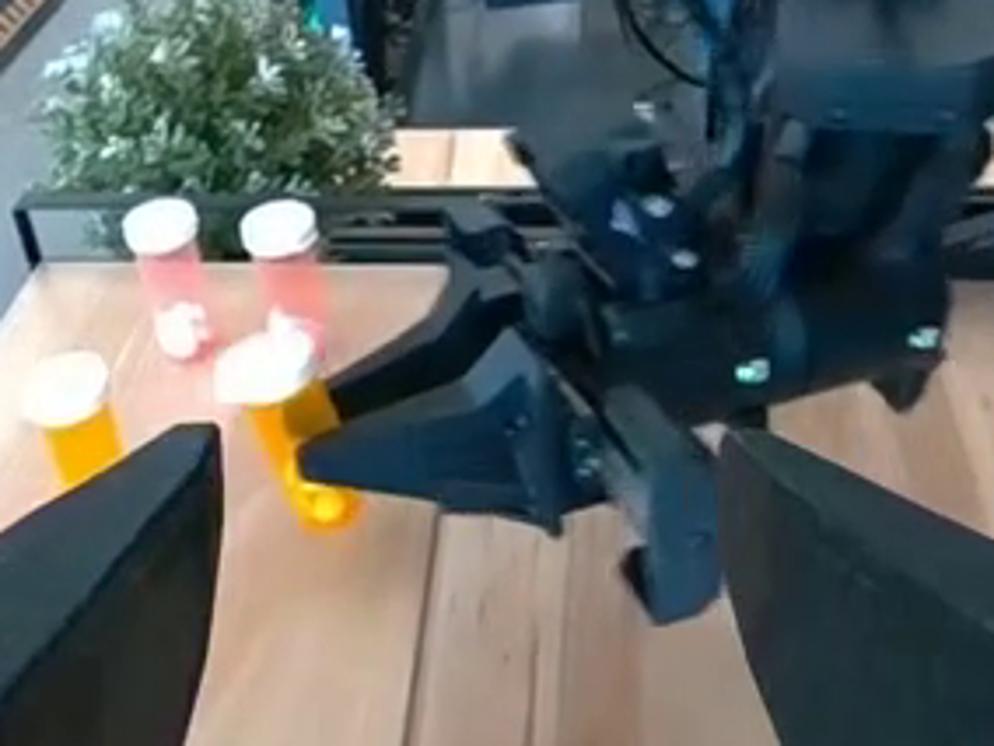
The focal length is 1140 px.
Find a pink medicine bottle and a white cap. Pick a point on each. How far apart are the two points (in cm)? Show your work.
Pink medicine bottle: pixel (159, 222), depth ≈ 42.0 cm
White cap: pixel (285, 222), depth ≈ 41.2 cm
Offset across the image ≈ 4.7 cm
Depth offset = 42.0 - 41.2 = 0.8 cm
Total distance = √(offset across the image² + depth offset²) = √(4.7² + 0.8²) = 4.8 cm
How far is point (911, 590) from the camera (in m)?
0.08
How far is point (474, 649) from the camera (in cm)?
49.8
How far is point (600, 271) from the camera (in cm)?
35.7
